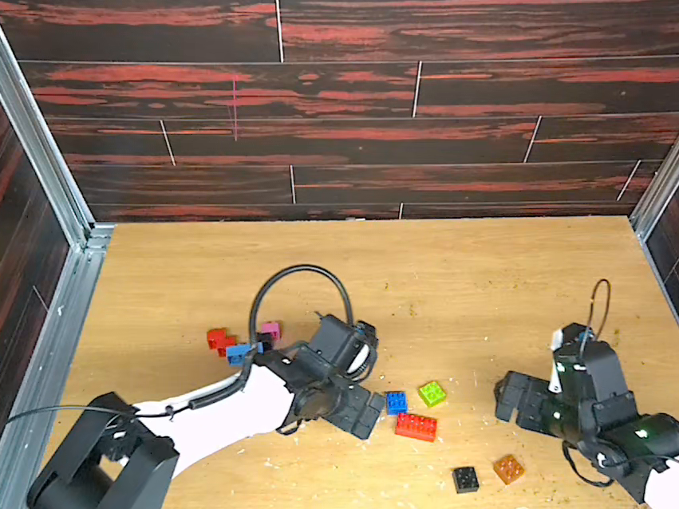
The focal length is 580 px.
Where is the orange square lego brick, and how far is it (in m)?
(507, 468), 0.890 m
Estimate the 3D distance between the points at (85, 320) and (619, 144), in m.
1.055
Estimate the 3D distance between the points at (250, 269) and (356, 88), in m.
0.407
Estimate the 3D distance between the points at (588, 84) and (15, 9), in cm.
92.0
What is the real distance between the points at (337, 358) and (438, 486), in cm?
31.8
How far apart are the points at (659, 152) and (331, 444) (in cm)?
82.5
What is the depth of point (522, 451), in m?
0.925
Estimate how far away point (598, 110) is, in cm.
103.6
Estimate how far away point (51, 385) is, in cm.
102.5
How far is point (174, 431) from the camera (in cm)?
50.2
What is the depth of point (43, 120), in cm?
105.2
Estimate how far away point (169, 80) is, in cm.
96.6
